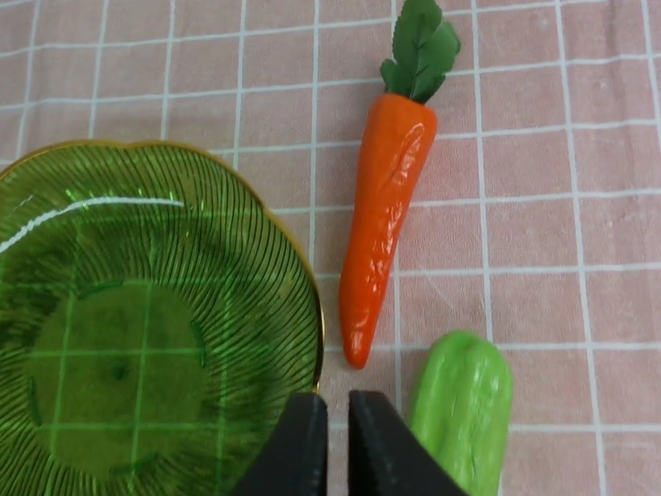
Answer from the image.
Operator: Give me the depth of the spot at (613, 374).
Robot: 31 centimeters
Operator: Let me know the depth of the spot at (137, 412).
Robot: 33 centimeters
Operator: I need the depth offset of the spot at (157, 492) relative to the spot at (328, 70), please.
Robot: -6 centimeters
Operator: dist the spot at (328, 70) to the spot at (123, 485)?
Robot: 24 centimeters
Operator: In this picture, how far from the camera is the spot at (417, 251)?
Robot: 34 centimeters
